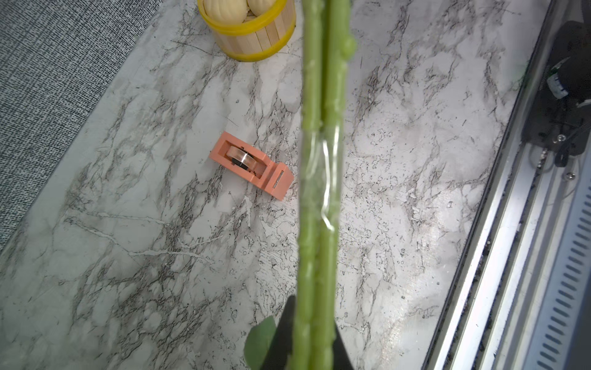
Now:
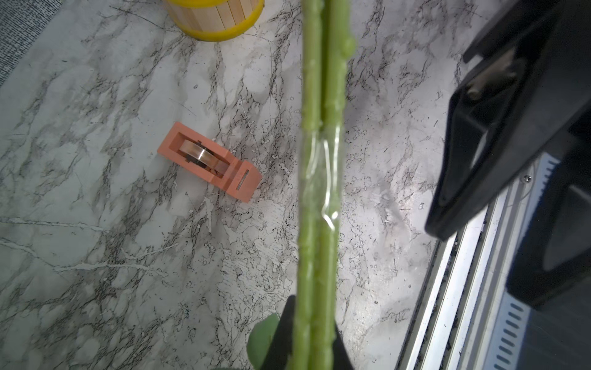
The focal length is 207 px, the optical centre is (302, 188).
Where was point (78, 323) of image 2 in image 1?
[146, 299]
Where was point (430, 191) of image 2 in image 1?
[459, 189]
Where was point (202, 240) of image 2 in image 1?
[242, 233]
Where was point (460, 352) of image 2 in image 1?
[494, 354]
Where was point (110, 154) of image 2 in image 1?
[170, 160]
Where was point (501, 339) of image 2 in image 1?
[543, 344]
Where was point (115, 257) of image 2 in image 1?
[174, 246]
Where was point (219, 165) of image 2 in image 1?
[257, 167]
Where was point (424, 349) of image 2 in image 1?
[454, 348]
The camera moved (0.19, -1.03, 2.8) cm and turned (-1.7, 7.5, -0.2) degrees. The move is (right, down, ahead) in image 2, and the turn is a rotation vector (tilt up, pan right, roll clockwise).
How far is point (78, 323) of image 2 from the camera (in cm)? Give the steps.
Same point in image 1: (146, 299)
Lens distortion: small, but non-square pixels can throw off triangulation
Depth ~ 25.9 cm
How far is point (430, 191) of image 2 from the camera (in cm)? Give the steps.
Same point in image 1: (459, 189)
Lens distortion: small
Without the rotation = (459, 189) rotated by (1.7, -7.5, 0.2) degrees = (420, 183)
Shift in x = 420 - 430 = -10 px
Pixels from centre = 420 - 302 = 118 px
Depth = (focal length * move right - pixels from centre * move ahead) / shift = (207 * 0.19 - 118 * 2.8) / (-10) = (39.33 - 330.4) / (-10) = -291.07 / (-10) = 29.1 cm
